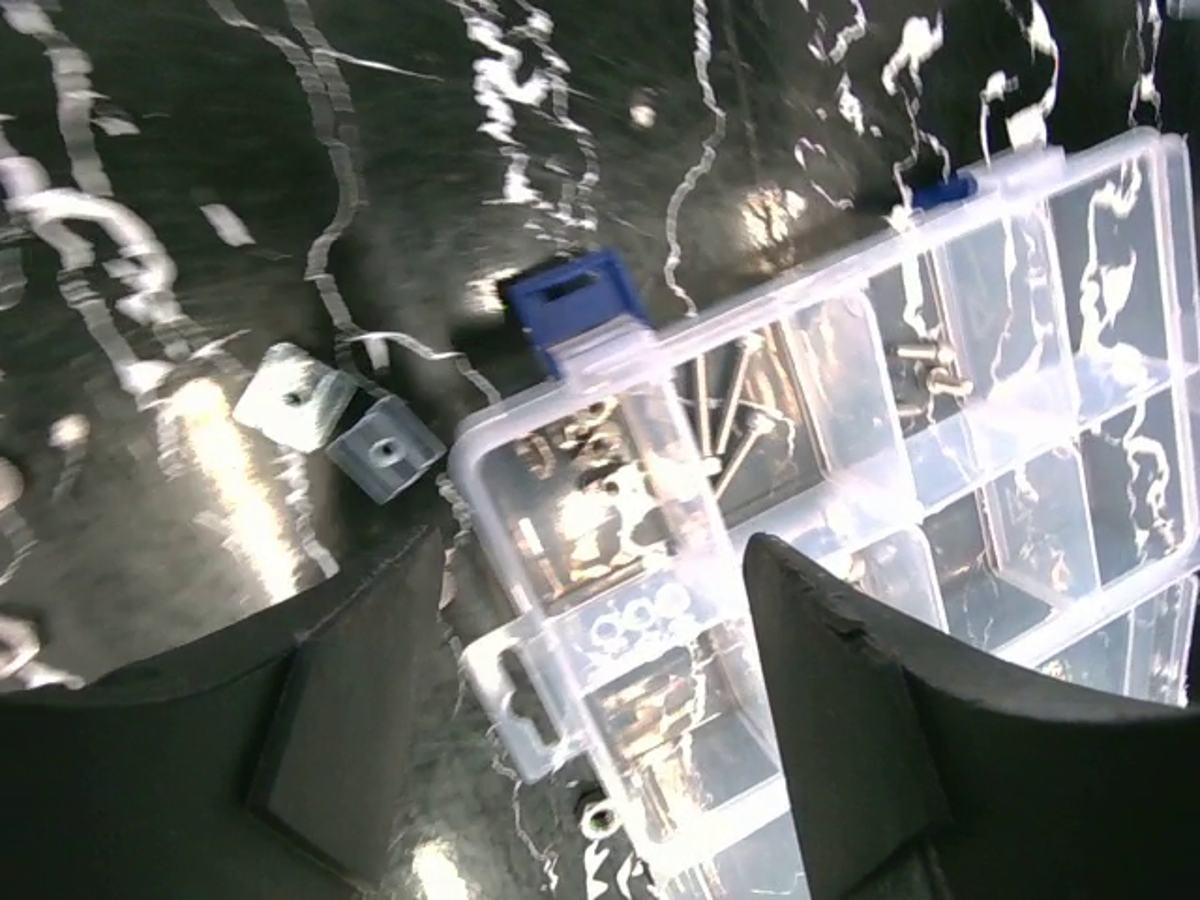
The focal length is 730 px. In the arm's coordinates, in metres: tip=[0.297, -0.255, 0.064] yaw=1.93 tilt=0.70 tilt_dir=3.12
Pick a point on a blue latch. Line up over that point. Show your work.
Blue latch: pixel (565, 300)
Where the gripper would land: (538, 488)
Error right in the image ≈ 0.002 m
Error up in the image ≈ 0.049 m
Image right, in the arm's axes = (cos(yaw), sin(yaw)) = (cos(1.93), sin(1.93)) = (-0.352, 0.936)
Image up, in the arm's axes = (-sin(yaw), cos(yaw)) = (-0.936, -0.352)
Move = error right * image right + error up * image up = 0.002 * (-0.352, 0.936) + 0.049 * (-0.936, -0.352) = (-0.047, -0.015) m
Goal = tip + move = (0.297, -0.255) + (-0.047, -0.015) = (0.250, -0.270) m
Length of the move = sqrt((-0.047)^2 + (-0.015)^2) = 0.049 m
Lined up before moving (within 0.02 m)? 0.049 >= 0.02, so no
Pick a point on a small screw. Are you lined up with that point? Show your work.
Small screw: pixel (940, 383)
Where the gripper would land: (538, 488)
Error right in the image ≈ 0.128 m
Error up in the image ≈ 0.025 m
Image right, in the arm's axes = (cos(yaw), sin(yaw)) = (cos(1.93), sin(1.93)) = (-0.352, 0.936)
Image up, in the arm's axes = (-sin(yaw), cos(yaw)) = (-0.936, -0.352)
Move = error right * image right + error up * image up = 0.128 * (-0.352, 0.936) + 0.025 * (-0.936, -0.352) = (-0.068, 0.111) m
Goal = tip + move = (0.297, -0.255) + (-0.068, 0.111) = (0.229, -0.144) m
Length of the move = sqrt((-0.068)^2 + 0.111^2) = 0.130 m
Lined up (within 0.02 m)? 0.130 >= 0.02, so no
